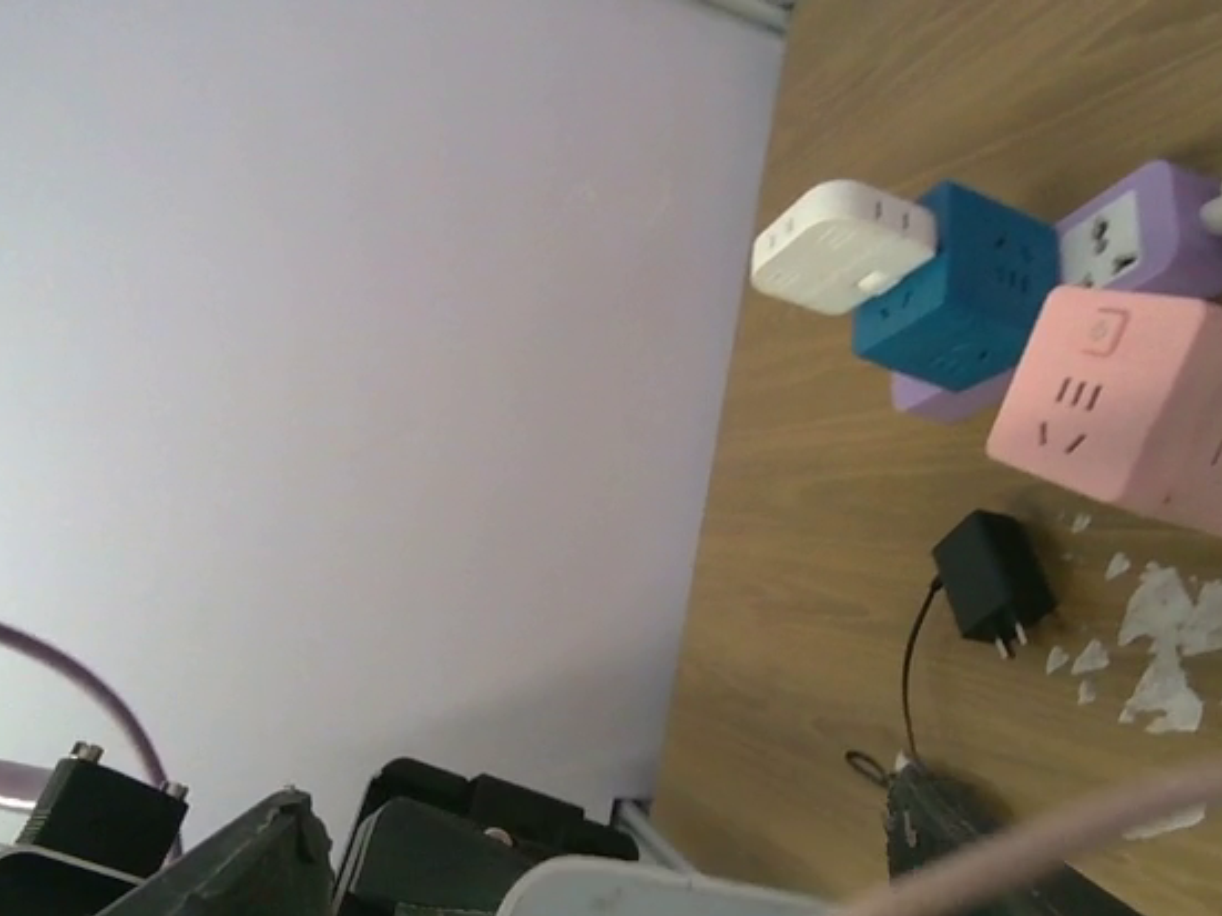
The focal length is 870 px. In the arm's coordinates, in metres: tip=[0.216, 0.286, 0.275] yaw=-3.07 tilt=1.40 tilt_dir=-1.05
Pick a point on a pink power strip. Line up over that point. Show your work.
Pink power strip: at (1163, 409)
Spot straight below the gripper: right of the picture
Offset right in the picture: about -0.010 m
Offset up in the picture: about 0.135 m
Picture right, in the arm's axes = (cos(yaw), sin(yaw)) = (cos(-3.07), sin(-3.07)) = (-0.997, -0.072)
Picture up, in the arm's axes = (-sin(yaw), cos(yaw)) = (0.072, -0.997)
Move = offset right * picture right + offset up * picture up = -0.010 * (-0.997, -0.072) + 0.135 * (0.072, -0.997) = (0.020, -0.134) m
New position = tip + move = (0.216, 0.286) + (0.020, -0.134) = (0.236, 0.152) m
Length of the move = sqrt(0.020^2 + (-0.134)^2) = 0.135 m
Lined up before the move (within 0.02 m)? 0.135 >= 0.02, so no
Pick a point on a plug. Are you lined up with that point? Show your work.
Plug: at (990, 571)
Spot straight below the gripper: right of the picture
Offset right in the picture: about -0.136 m
Offset up in the picture: about 0.176 m
Picture right, in the arm's axes = (cos(yaw), sin(yaw)) = (cos(-3.07), sin(-3.07)) = (-0.997, -0.072)
Picture up, in the arm's axes = (-sin(yaw), cos(yaw)) = (0.072, -0.997)
Move = offset right * picture right + offset up * picture up = -0.136 * (-0.997, -0.072) + 0.176 * (0.072, -0.997) = (0.148, -0.166) m
New position = tip + move = (0.216, 0.286) + (0.148, -0.166) = (0.364, 0.120) m
Length of the move = sqrt(0.148^2 + (-0.166)^2) = 0.222 m
Lined up (within 0.02 m)? 0.222 >= 0.02, so no
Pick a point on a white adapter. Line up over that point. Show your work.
White adapter: at (848, 242)
Spot straight below the gripper: right of the picture
Offset right in the picture: about -0.062 m
Offset up in the picture: about 0.255 m
Picture right, in the arm's axes = (cos(yaw), sin(yaw)) = (cos(-3.07), sin(-3.07)) = (-0.997, -0.072)
Picture up, in the arm's axes = (-sin(yaw), cos(yaw)) = (0.072, -0.997)
Move = offset right * picture right + offset up * picture up = -0.062 * (-0.997, -0.072) + 0.255 * (0.072, -0.997) = (0.080, -0.250) m
New position = tip + move = (0.216, 0.286) + (0.080, -0.250) = (0.296, 0.036) m
Length of the move = sqrt(0.080^2 + (-0.250)^2) = 0.262 m
Lined up before the move (within 0.02 m)? 0.262 >= 0.02, so no
